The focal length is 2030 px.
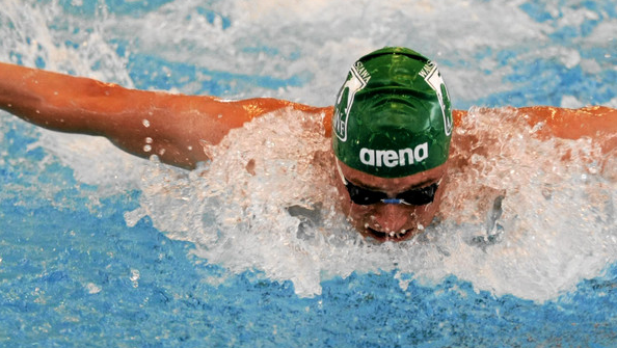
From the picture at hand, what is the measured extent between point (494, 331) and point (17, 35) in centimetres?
291

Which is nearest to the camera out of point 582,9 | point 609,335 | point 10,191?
point 609,335

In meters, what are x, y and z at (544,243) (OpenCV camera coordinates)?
(0.70, 0.20, 5.97)

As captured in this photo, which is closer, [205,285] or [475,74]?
[205,285]

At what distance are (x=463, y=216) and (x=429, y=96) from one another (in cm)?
81

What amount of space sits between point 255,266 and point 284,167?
0.33 m

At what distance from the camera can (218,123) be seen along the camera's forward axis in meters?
5.85

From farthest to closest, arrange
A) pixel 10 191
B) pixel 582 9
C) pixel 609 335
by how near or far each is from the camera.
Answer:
pixel 582 9, pixel 10 191, pixel 609 335

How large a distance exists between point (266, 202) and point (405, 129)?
3.48ft

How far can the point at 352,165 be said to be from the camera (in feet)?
16.9

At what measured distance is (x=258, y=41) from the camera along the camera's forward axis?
814 cm

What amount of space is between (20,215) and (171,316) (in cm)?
94

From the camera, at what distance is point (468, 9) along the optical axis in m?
8.53

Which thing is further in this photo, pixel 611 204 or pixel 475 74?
pixel 475 74

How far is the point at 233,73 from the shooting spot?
7810 millimetres

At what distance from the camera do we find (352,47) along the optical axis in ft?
26.3

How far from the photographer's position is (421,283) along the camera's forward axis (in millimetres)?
5926

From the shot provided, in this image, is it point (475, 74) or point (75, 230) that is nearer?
point (75, 230)

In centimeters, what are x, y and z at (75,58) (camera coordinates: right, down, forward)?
(-88, -44, 776)

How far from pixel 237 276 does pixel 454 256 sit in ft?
2.10

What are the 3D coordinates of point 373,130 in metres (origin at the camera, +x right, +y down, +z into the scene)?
(0.16, -0.11, 4.98)

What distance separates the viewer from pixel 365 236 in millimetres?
5696

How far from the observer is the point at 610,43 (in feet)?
26.6
